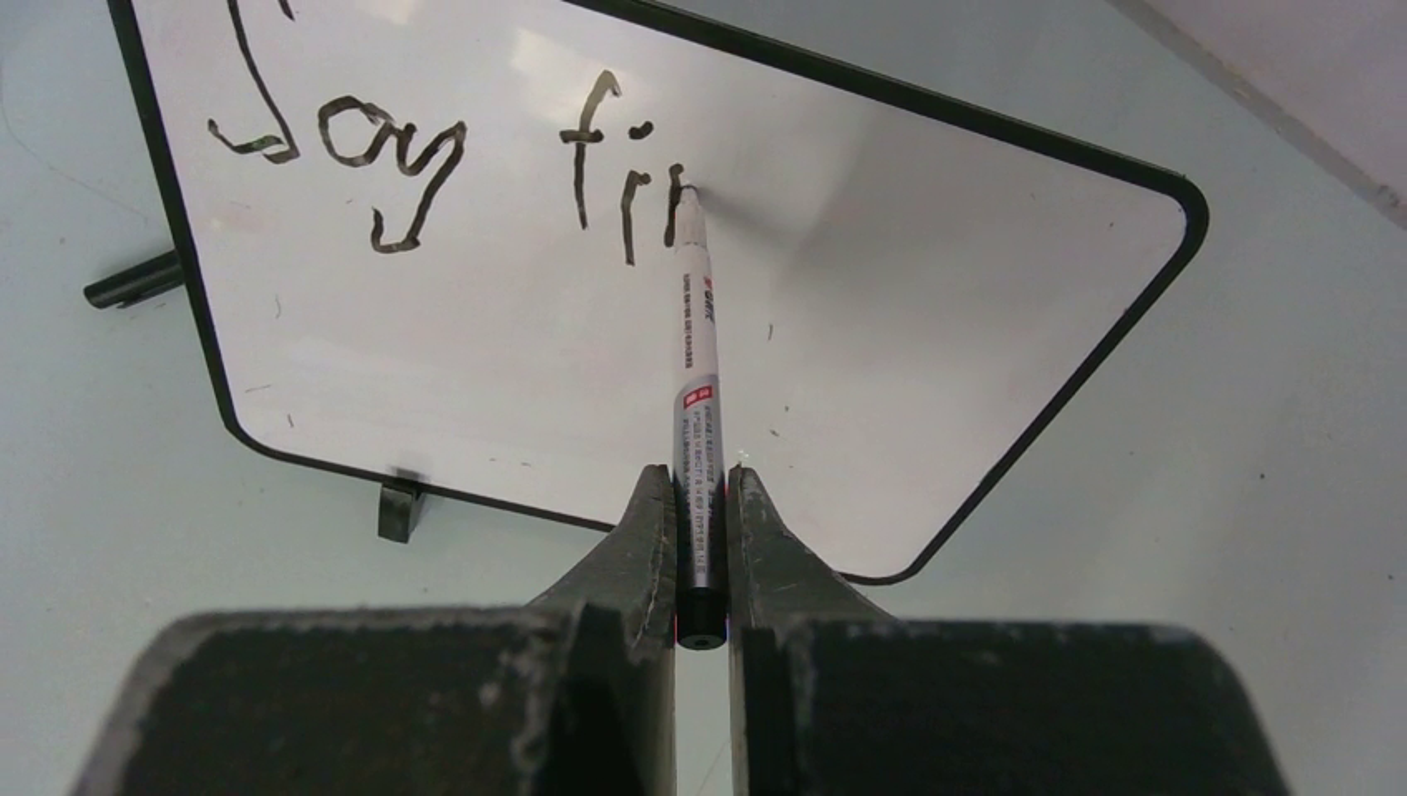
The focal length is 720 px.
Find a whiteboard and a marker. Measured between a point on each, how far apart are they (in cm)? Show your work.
Whiteboard: pixel (432, 289), depth ≈ 23.3 cm
Marker: pixel (705, 572), depth ≈ 8.8 cm
Offset in the image plane ≈ 10.7 cm
Depth offset = 23.3 - 8.8 = 14.5 cm
Distance = √(offset in the image plane² + depth offset²) = √(10.7² + 14.5²) = 18.0 cm
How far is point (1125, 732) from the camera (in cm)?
3.2
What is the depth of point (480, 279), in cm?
22.9
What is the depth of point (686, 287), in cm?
16.9
